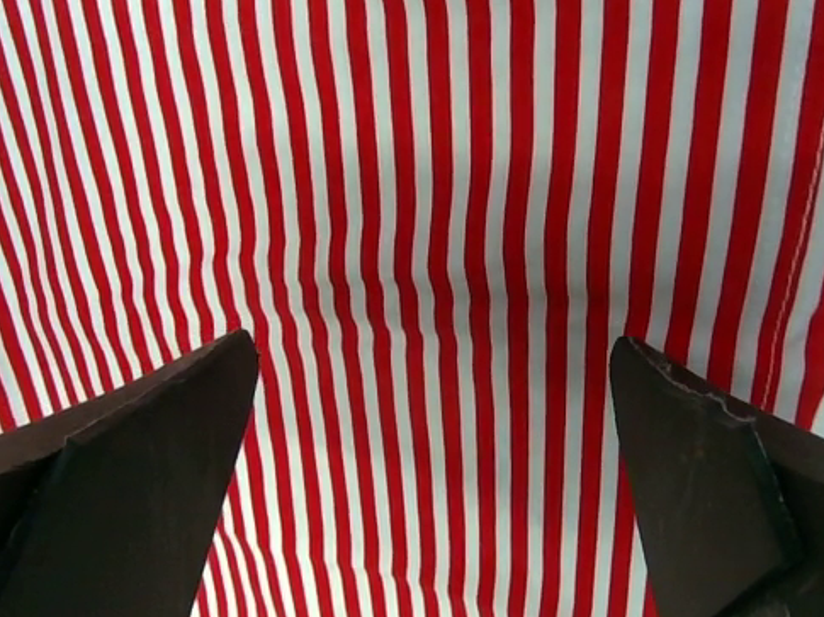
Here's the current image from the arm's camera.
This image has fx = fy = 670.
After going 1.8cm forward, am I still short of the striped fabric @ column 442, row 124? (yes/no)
Yes.
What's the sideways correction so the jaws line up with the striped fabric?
0.2cm right.
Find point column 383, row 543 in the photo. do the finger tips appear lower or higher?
Higher.
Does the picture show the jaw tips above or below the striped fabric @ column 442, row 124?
Below.
